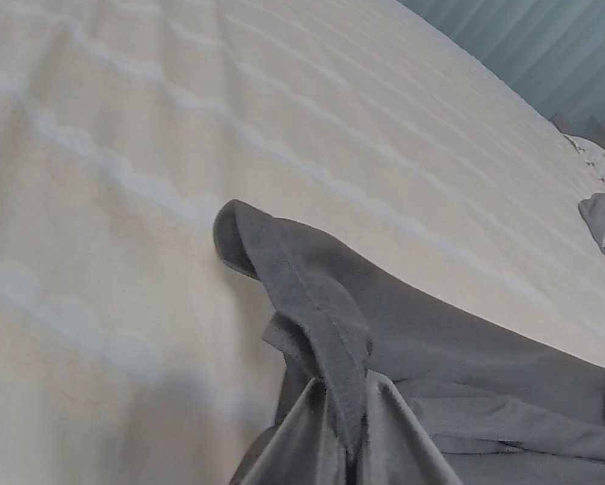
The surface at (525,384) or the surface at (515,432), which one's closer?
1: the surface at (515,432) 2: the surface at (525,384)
1
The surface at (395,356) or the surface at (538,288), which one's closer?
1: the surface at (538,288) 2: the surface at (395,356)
2
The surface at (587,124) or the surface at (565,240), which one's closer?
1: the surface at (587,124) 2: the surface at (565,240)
2
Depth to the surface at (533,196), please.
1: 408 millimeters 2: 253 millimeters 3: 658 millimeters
1
